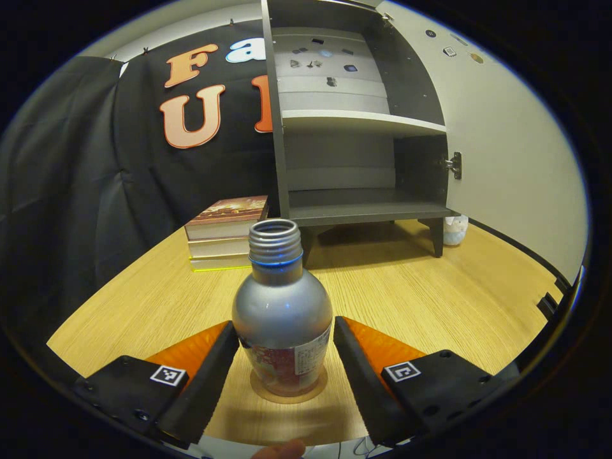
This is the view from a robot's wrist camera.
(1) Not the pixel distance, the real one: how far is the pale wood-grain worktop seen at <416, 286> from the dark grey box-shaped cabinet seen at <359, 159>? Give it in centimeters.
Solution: roughly 46.2 centimeters
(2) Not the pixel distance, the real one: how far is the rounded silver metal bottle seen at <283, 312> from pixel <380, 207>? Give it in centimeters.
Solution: roughly 38.7 centimeters
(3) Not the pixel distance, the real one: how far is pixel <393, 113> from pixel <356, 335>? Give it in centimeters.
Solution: roughly 72.8 centimeters
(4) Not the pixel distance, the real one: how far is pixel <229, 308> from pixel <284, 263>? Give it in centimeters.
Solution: roughly 29.4 centimeters
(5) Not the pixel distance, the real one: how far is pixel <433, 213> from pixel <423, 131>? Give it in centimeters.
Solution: roughly 21.6 centimeters
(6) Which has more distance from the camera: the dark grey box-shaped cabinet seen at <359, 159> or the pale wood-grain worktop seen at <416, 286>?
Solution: the dark grey box-shaped cabinet
